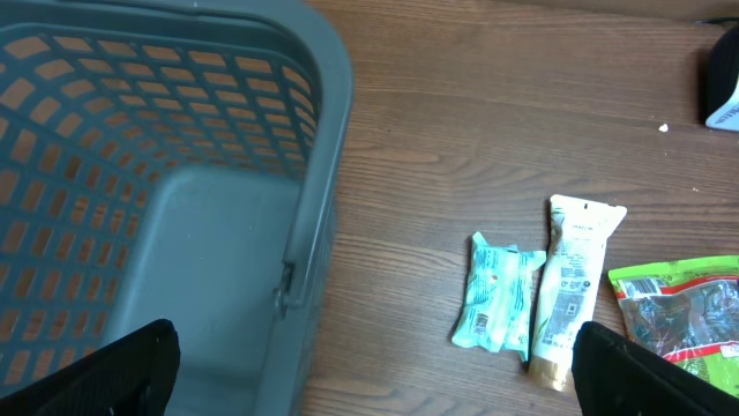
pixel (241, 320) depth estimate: 0.420 m
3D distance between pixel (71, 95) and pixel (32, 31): 0.065 m
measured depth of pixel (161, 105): 0.338 m
